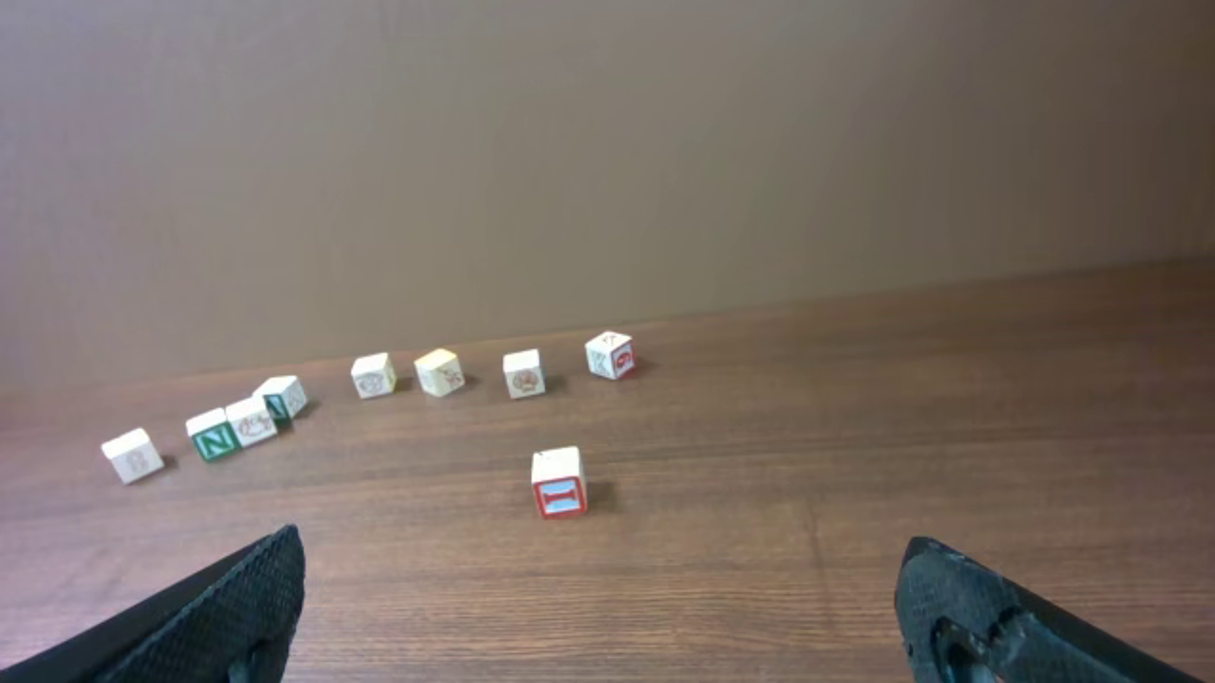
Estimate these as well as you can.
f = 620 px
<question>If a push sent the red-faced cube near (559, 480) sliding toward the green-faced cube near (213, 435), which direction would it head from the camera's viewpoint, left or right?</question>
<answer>left</answer>
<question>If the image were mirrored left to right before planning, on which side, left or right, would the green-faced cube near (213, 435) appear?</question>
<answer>right</answer>
